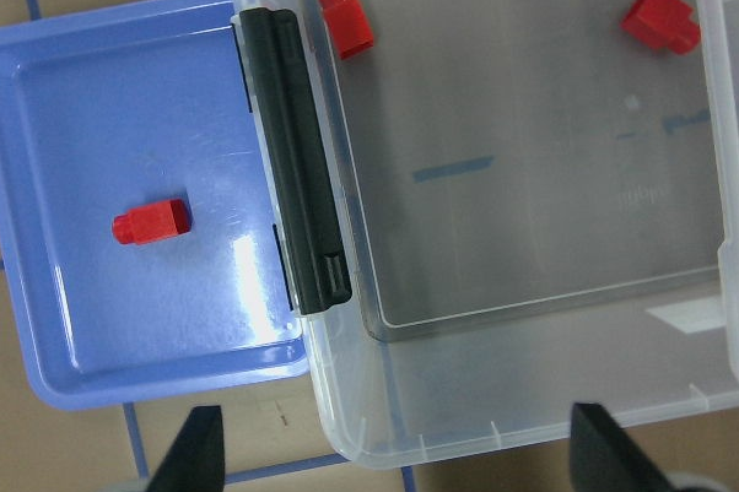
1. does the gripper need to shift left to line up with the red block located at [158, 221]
yep
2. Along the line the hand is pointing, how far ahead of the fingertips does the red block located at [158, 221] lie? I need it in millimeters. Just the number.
317
